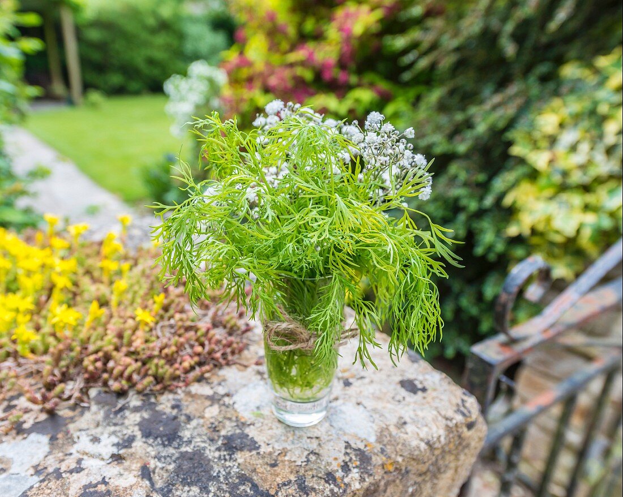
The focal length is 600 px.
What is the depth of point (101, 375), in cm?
56.5
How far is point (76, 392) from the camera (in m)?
0.546
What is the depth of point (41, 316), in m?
0.625
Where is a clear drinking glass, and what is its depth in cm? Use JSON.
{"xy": [299, 363], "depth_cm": 47.6}
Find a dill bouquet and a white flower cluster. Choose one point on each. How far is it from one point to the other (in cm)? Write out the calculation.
Dill bouquet: pixel (311, 242), depth ≈ 41.1 cm
White flower cluster: pixel (367, 146), depth ≈ 43.1 cm
Offset across the image ≈ 8.0 cm
Depth offset = 43.1 - 41.1 = 2.0 cm
Straight-line distance = √(offset across the image² + depth offset²) = √(8.0² + 2.0²) = 8.2 cm
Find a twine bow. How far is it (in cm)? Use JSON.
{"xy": [299, 333], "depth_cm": 45.4}
